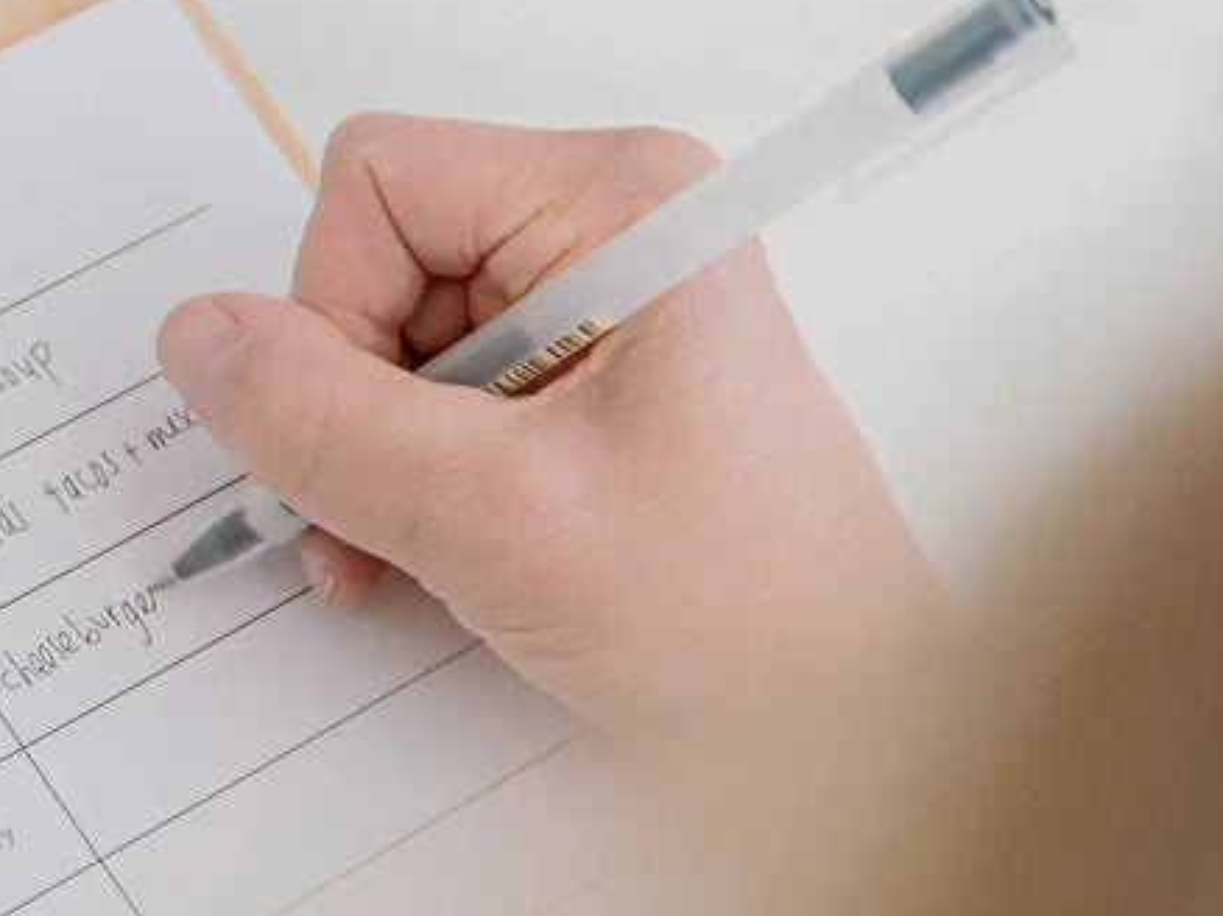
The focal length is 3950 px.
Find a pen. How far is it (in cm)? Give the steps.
Location: (713, 216)
Edges: (160, 576), (1048, 6)
Span in the image = √((1048 - 160)² + (576 - 6)²) = 1055 px
Physical span ≈ 13.0 cm
Depth = focal length · physical span / span in the image = 3950 · 13.0 / 1055 = 48.7 cm
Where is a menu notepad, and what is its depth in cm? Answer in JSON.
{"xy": [71, 719], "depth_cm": 55.4}
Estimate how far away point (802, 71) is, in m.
0.613
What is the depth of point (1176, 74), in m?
0.617
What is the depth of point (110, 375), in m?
0.575
